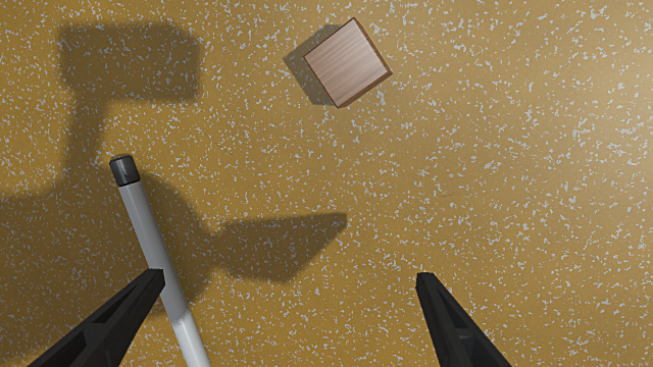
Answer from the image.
[INFO] the pen at [159, 259] distance to camera: 18.5 centimetres
[INFO] the spot at pixel [56, 15] / the pen at [159, 259] distance: 11.6 centimetres
[INFO] range to the spot at pixel [300, 31]: 15.8 centimetres
[INFO] proximity winner the spot at pixel [604, 160] vs the spot at pixel [56, 15]: the spot at pixel [604, 160]
[INFO] estimated depth of the block at [347, 64]: 13.6 centimetres
